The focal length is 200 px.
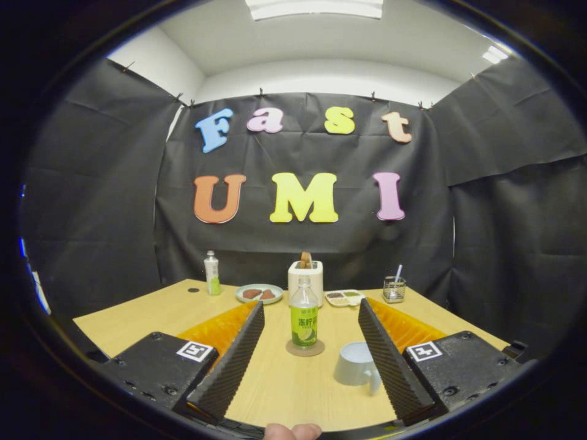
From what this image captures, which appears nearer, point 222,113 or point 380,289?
point 380,289

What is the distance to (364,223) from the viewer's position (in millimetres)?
957

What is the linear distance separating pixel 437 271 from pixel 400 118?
1.15 meters

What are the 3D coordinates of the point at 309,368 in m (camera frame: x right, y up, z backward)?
(0.025, -0.361, -0.298)

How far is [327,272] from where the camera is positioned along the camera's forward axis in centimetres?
94.5

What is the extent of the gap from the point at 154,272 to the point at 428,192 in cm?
171.2

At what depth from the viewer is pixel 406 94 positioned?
1.07 metres

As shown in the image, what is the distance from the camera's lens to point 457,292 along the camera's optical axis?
76.7 cm

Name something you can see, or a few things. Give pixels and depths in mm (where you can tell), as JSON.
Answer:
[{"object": "clear juice bottle", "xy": [304, 317]}, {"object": "compartment tray", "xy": [344, 297], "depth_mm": 713}, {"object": "straw", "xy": [398, 273], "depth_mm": 695}, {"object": "round brown coaster", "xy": [308, 352], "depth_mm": 362}, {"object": "pale grey cup", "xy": [357, 364], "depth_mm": 219}, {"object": "green label", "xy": [211, 275], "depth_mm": 749}]

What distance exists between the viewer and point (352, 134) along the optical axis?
1.03 meters

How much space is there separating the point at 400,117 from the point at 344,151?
22.03 inches

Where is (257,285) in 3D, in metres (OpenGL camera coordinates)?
(-0.178, -0.356, -0.880)

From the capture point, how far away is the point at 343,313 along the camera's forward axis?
0.59 m

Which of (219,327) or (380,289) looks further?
(380,289)

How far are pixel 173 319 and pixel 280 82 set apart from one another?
1.79m

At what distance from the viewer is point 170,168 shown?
1021 millimetres

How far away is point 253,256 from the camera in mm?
979

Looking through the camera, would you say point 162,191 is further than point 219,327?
Yes
